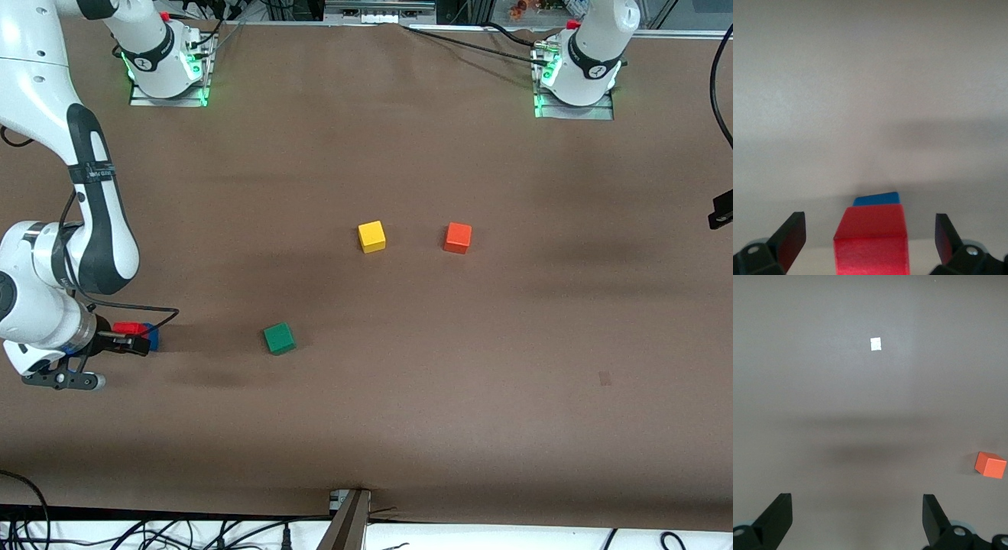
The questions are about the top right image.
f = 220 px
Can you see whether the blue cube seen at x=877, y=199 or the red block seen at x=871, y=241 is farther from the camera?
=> I think the blue cube.
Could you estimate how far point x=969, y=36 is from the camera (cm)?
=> 21.8 cm, roughly.
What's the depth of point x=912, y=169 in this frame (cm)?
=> About 23.8 cm from the camera.
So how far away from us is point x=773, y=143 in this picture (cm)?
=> 24.7 cm from the camera.
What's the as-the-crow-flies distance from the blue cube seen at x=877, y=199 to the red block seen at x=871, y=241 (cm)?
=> It comes to 7.1 cm.
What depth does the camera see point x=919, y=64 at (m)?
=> 0.225 m or so.
